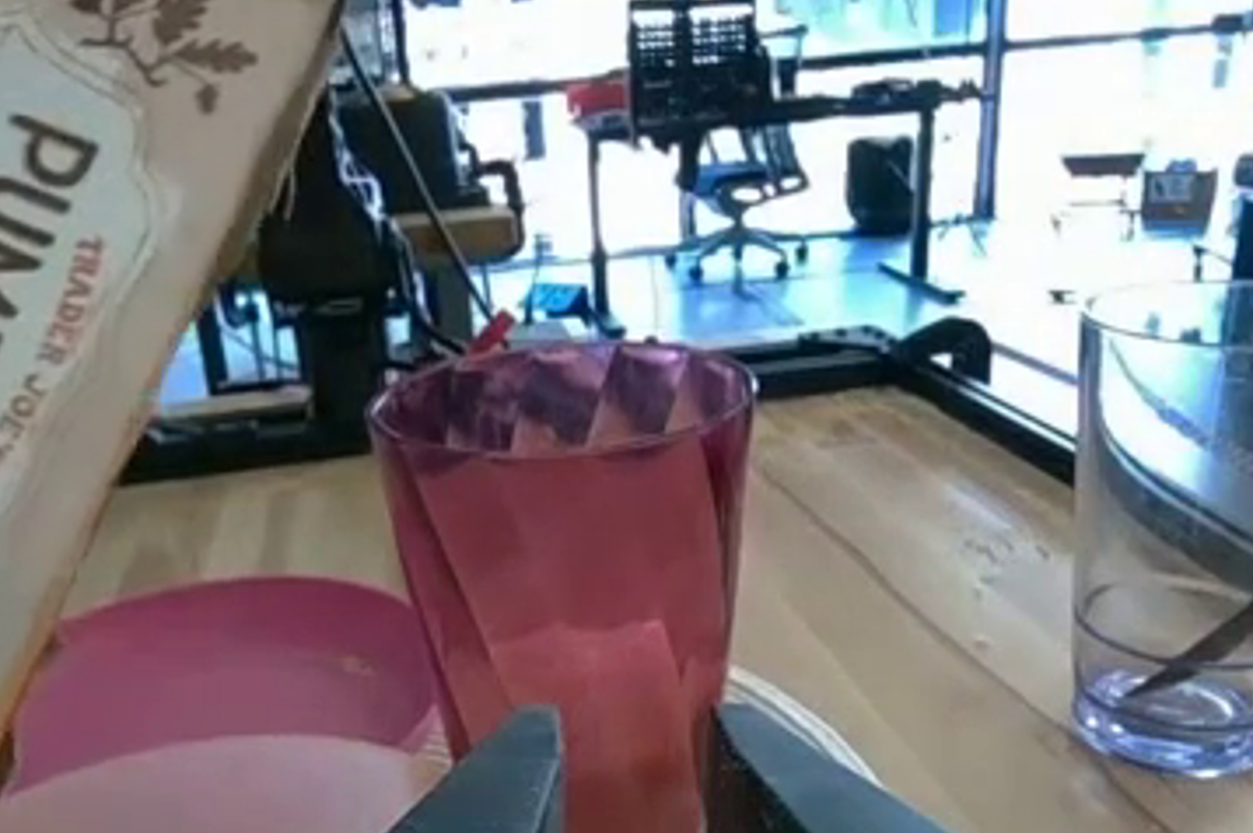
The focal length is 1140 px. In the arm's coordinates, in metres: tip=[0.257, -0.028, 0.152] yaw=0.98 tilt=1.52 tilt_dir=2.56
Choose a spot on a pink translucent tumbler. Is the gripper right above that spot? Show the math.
Pink translucent tumbler: pixel (610, 407)
Going straight down, the gripper lands: below the picture
Gap right in the picture ≈ 0.003 m
Gap up in the picture ≈ 0.195 m
Picture right, in the arm's axes = (cos(yaw), sin(yaw)) = (cos(0.98), sin(0.98)) = (0.557, 0.830)
Picture up, in the arm's axes = (-sin(yaw), cos(yaw)) = (-0.830, 0.557)
Move = gap right × picture right + gap up × picture up = 0.003 × (0.557, 0.830) + 0.195 × (-0.830, 0.557) = (-0.160, 0.111) m
Goal = tip + move = (0.257, -0.028) + (-0.160, 0.111) = (0.097, 0.083) m
Distance to move = √((-0.160)² + 0.111²) = 0.195 m
Lined up (within 0.02 m)? 0.195 ≥ 0.02, so no
